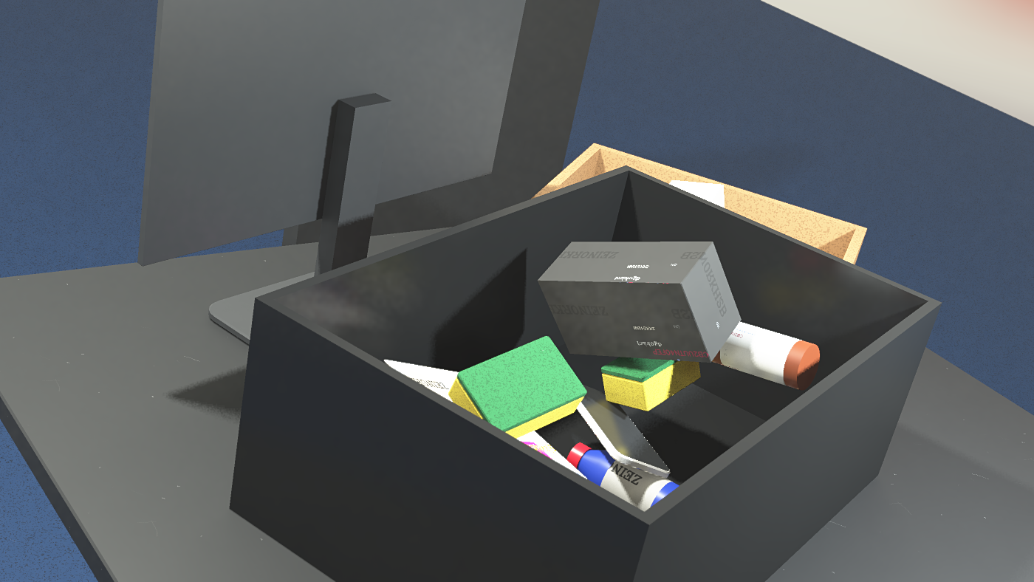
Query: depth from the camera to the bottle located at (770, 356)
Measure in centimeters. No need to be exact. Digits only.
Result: 137
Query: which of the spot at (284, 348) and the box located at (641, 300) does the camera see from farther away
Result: box located at (641, 300)
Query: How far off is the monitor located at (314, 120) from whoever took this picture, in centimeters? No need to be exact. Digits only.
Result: 145
